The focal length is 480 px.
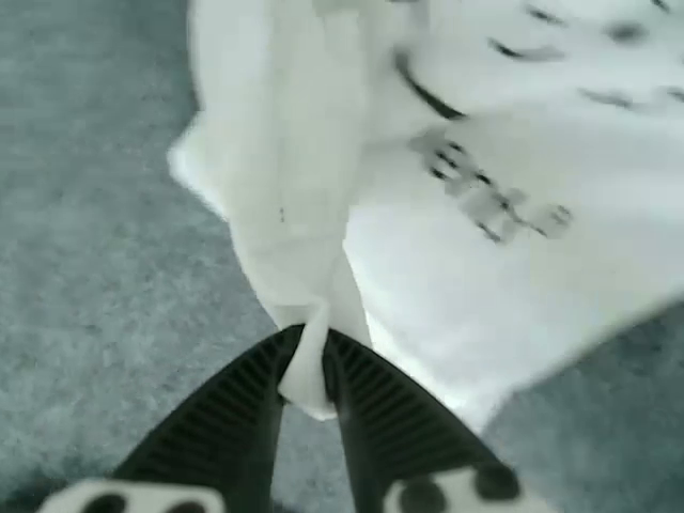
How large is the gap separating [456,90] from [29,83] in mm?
146

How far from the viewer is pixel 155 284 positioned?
18.8 centimetres

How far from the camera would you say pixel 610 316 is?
182mm

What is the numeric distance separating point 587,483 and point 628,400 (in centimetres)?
4.4

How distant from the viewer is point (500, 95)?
15.9cm

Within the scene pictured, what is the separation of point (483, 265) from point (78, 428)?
186mm

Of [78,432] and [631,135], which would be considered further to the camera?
[78,432]

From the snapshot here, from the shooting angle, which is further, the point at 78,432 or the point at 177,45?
the point at 78,432

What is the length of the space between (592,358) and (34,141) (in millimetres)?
224

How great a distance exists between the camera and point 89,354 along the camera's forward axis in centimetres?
20.0

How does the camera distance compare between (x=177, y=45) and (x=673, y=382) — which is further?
(x=673, y=382)

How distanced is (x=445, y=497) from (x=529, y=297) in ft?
0.405

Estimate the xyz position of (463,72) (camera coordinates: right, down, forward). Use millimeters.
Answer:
(40, -60, 156)

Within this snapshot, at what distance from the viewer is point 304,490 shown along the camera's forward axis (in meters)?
0.219

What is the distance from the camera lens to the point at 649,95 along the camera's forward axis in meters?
0.155

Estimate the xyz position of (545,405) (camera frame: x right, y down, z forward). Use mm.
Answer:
(84, 60, 198)

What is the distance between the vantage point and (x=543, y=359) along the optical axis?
19.0 cm

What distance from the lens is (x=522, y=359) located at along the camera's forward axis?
0.191m

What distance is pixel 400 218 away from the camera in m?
0.166

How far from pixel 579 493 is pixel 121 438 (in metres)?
0.202

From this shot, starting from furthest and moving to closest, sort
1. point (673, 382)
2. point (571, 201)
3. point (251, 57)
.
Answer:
point (673, 382) > point (571, 201) > point (251, 57)

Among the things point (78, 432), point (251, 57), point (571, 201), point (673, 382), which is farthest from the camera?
point (78, 432)

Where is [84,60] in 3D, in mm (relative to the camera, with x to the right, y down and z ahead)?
(-86, -66, 163)
